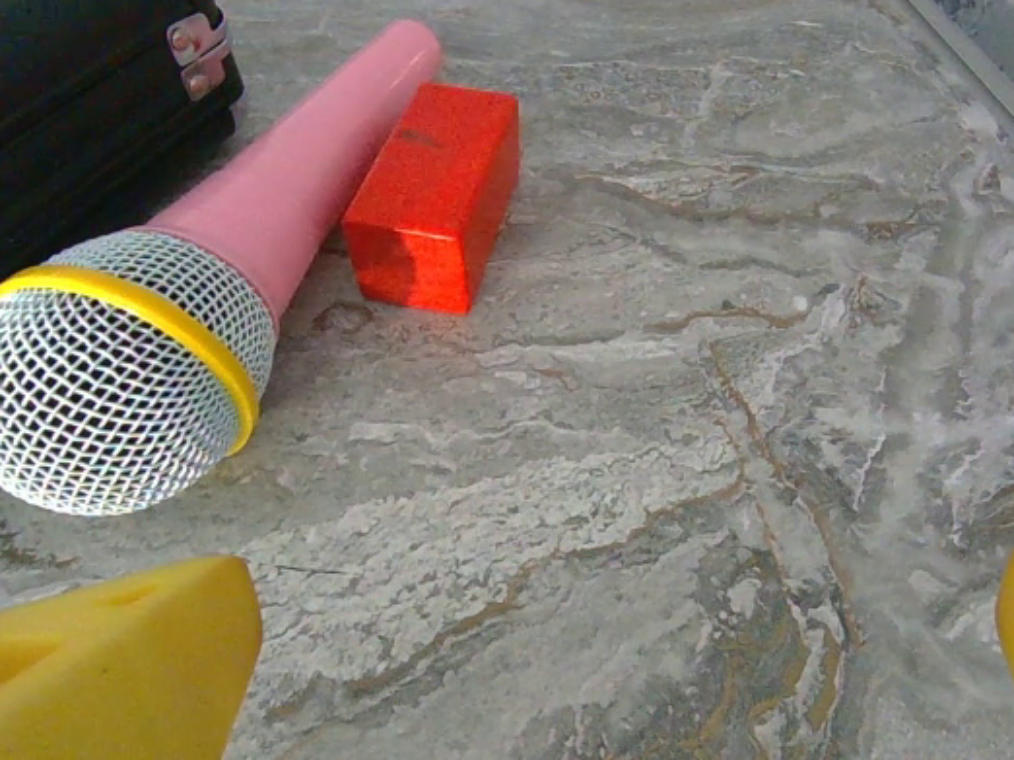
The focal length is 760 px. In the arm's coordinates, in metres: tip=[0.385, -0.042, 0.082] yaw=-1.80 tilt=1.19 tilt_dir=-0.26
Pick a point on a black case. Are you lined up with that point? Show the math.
Black case: at (121, 86)
Spot straight below the gripper: (606, 728)
Offset right in the image ≈ -0.121 m
Offset up in the image ≈ 0.129 m
Image right, in the arm's axes = (cos(yaw), sin(yaw)) = (cos(-1.80), sin(-1.80)) = (-0.227, -0.974)
Image up, in the arm's axes = (-sin(yaw), cos(yaw)) = (0.974, -0.227)
Move = offset right × image right + offset up × image up = -0.121 × (-0.227, -0.974) + 0.129 × (0.974, -0.227) = (0.153, 0.089) m
Goal = tip + move = (0.385, -0.042) + (0.153, 0.089) = (0.538, 0.047) m
Length of the move = √(0.153² + 0.089²) = 0.177 m
Lined up (within 0.02 m)? 0.177 ≥ 0.02, so no
